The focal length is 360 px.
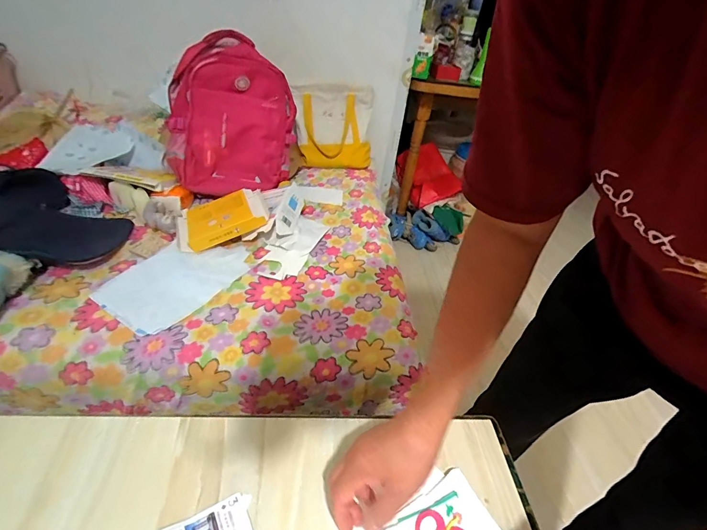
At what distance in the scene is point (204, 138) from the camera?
0.990m

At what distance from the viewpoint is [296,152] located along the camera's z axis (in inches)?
49.50

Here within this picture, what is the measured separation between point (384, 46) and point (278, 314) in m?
1.090

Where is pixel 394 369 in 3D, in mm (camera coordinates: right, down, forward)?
(88, 227, 775)

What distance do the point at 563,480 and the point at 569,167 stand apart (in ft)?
3.593

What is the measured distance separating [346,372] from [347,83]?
112.7cm

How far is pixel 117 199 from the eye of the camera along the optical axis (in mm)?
1013

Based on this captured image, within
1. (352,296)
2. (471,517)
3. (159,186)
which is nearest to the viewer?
(471,517)

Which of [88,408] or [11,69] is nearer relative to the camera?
[88,408]

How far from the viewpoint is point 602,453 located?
1.006 m

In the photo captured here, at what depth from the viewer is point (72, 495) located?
372 millimetres

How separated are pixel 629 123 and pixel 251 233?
2.933 ft

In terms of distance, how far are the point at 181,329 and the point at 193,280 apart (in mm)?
139

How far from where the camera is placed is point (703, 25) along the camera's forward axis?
150 mm

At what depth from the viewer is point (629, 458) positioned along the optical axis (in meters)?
0.980

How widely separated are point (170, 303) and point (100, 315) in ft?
0.432

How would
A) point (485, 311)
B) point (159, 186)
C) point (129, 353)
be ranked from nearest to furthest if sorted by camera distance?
point (485, 311), point (129, 353), point (159, 186)

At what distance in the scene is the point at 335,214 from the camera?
117.7cm

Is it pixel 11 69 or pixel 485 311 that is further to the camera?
pixel 11 69

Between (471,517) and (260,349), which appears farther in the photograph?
(260,349)

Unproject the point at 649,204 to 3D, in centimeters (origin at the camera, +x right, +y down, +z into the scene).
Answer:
(17.4, -3.6, 21.1)

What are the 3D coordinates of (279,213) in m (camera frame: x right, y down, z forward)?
(-0.200, -0.139, 0.970)

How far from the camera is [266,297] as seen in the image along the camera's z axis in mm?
852
